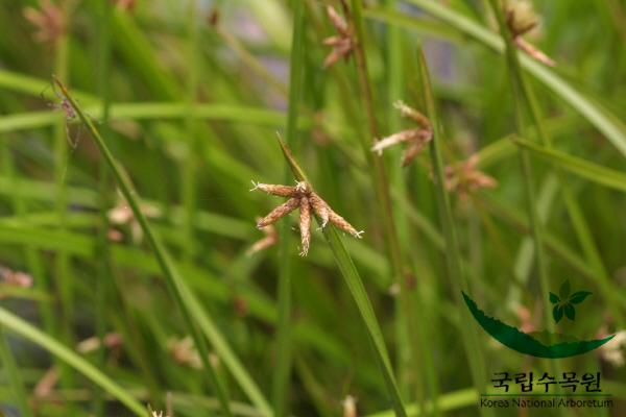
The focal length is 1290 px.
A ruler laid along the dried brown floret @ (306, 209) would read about 2.3 centimetres.
